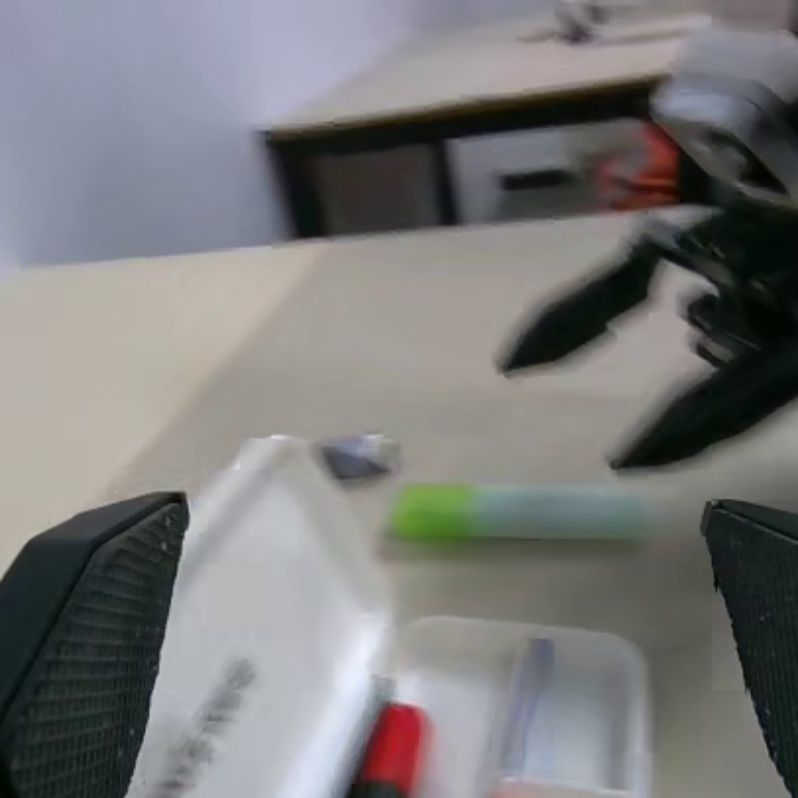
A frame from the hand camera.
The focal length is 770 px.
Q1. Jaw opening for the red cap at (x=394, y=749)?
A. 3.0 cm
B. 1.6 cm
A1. B

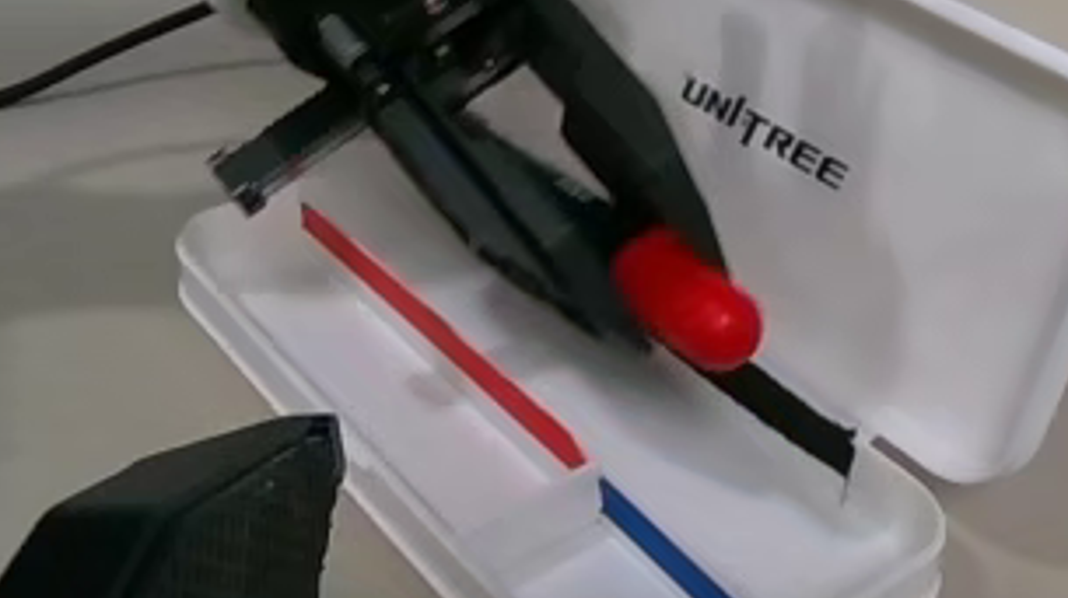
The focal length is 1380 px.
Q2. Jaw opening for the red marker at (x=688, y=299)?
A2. 1.8 cm.

